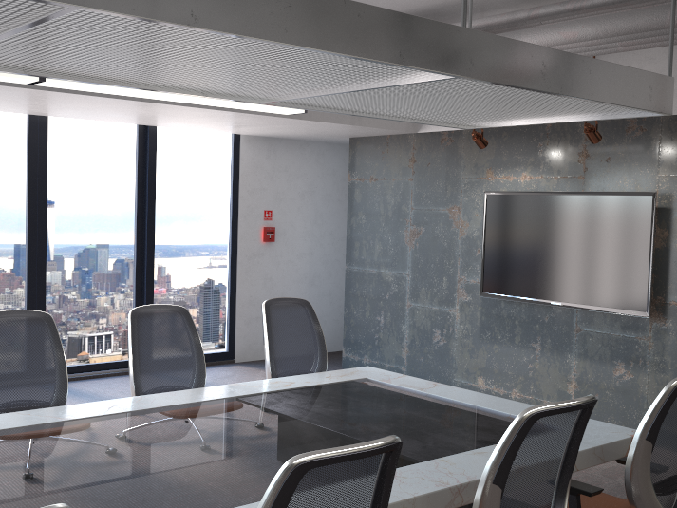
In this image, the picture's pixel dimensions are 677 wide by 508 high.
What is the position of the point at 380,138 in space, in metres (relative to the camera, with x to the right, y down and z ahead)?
(0.43, -1.21, 8.85)

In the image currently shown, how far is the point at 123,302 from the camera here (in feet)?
28.1

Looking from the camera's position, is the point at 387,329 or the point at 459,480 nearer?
the point at 459,480

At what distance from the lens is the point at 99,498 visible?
2.83m

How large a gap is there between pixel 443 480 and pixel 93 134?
613 centimetres

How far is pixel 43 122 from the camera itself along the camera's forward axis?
7.86 m

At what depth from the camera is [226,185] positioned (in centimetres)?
924

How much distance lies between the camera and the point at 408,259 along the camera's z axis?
8573 millimetres

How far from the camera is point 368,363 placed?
902 centimetres

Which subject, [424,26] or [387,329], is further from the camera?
[387,329]

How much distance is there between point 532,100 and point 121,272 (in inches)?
215

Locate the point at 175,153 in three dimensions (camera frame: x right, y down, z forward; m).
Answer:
(-1.72, -1.06, 8.79)

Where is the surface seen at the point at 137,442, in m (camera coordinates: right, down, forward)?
(-0.85, 0.80, 3.51)

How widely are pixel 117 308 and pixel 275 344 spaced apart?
3.71m

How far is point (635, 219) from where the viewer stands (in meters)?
6.61

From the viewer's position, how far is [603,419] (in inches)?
274

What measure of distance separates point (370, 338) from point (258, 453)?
5596mm

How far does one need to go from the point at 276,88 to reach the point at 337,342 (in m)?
6.75

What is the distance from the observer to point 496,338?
25.5 feet

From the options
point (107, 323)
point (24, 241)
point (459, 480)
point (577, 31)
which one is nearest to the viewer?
point (459, 480)

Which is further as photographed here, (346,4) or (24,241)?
(24,241)

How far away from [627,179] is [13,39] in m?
5.19

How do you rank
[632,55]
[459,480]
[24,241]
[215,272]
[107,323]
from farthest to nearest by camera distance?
[215,272], [107,323], [24,241], [632,55], [459,480]
